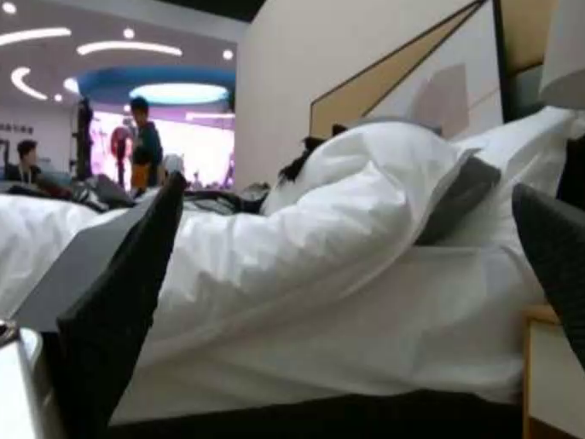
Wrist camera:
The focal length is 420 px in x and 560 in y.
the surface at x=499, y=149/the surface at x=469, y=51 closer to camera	The surface at x=499, y=149
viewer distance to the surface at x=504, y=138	99.5 centimetres
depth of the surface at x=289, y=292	62.1 centimetres
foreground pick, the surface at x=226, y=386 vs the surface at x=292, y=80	The surface at x=226, y=386
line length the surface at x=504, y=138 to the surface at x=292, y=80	209.3 centimetres
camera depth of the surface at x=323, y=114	236.1 centimetres
